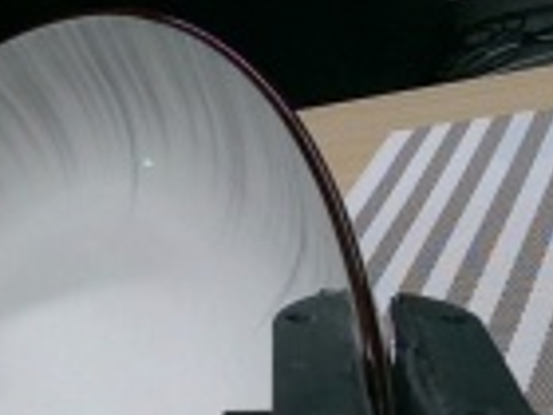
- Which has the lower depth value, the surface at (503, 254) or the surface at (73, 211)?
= surface at (73, 211)
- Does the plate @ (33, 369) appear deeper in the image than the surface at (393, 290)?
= No.
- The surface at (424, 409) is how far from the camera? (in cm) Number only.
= 7.8
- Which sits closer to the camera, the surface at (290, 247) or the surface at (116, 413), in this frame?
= surface at (290, 247)
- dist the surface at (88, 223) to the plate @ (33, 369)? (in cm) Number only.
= 3.3
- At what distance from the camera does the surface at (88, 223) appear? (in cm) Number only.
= 18.4
